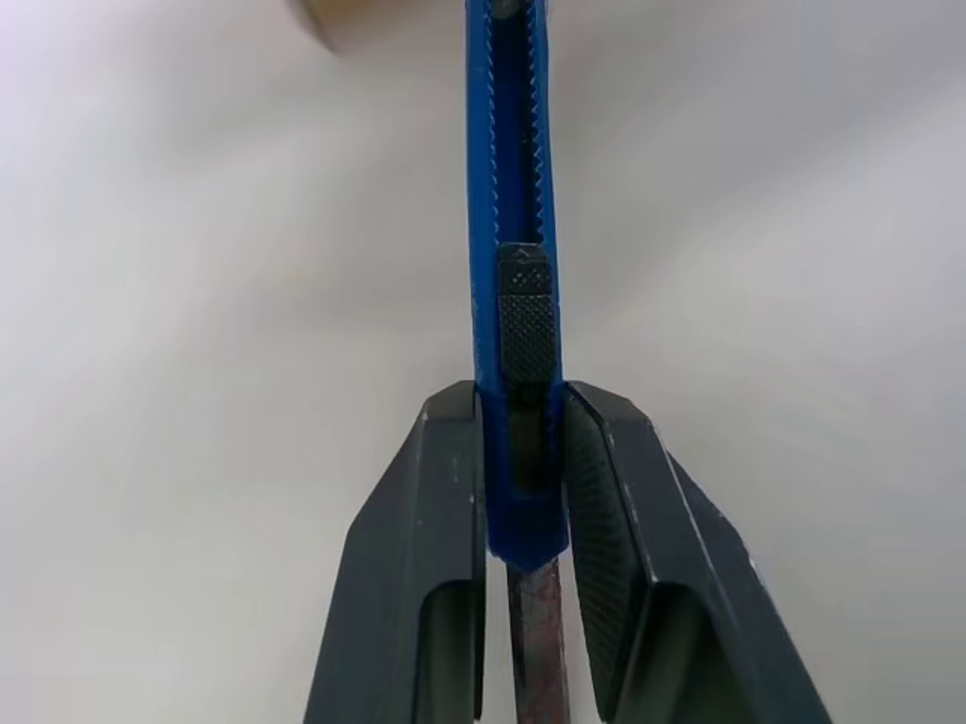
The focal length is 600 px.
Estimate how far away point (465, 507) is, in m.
0.064
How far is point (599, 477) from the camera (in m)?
0.071
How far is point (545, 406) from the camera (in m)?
0.091
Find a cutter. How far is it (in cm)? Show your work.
Position in the image: (510, 180)
Edge pixels: (472, 287), (558, 283)
Size in pixels = sqrt((558 - 472)^2 + (287 - 283)^2) = 86 px
Actual size ≈ 1.4 cm
Depth = focal length * actual size / size in pixels = 600 * 1.4 / 86 = 9.8 cm
